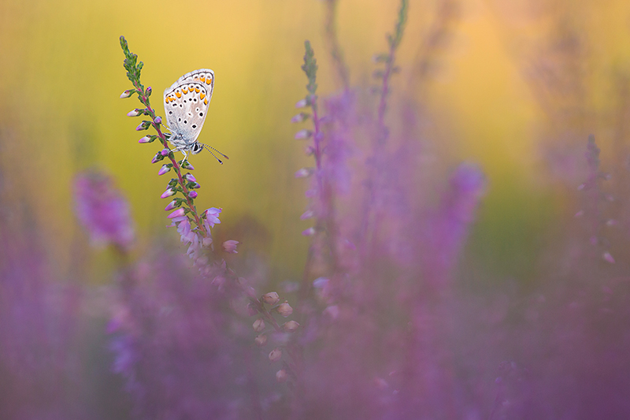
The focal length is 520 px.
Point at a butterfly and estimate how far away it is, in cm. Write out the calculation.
Location: (189, 111)
Opposite edges: (183, 161), (191, 72)
Apparent size = √((191 − 183)² + (161 − 72)²) = 89 px
True size ≈ 1.9 cm
Distance from the camera = focal length × true size / apparent size = 520 × 1.9 / 89 = 11.1 cm
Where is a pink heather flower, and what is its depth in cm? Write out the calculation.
Location: (102, 210)
Opposite edges: (81, 173), (124, 248)
Apparent size = √((124 − 81)² + (248 − 173)²) = 86 px
True size ≈ 1.8 cm
Distance from the camera = focal length × true size / apparent size = 520 × 1.8 / 86 = 10.9 cm
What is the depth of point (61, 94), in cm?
14.1
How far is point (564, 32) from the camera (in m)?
0.115
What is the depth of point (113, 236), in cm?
10.6
